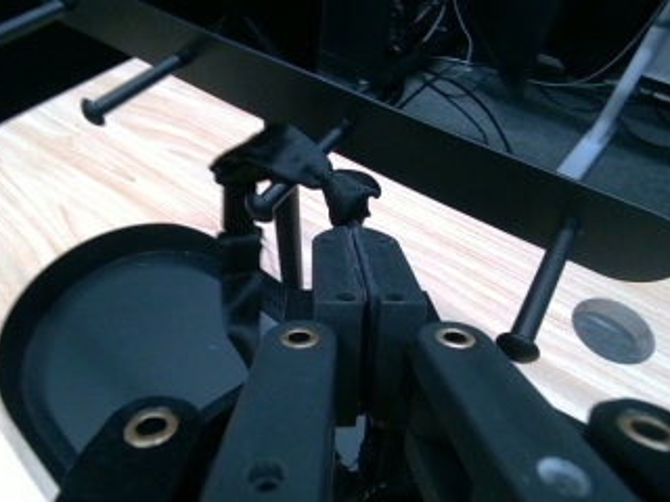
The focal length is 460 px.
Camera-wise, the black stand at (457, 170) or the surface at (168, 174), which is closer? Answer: the black stand at (457, 170)
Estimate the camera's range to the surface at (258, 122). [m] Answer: about 0.446 m
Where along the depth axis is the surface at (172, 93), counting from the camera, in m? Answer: about 0.480 m
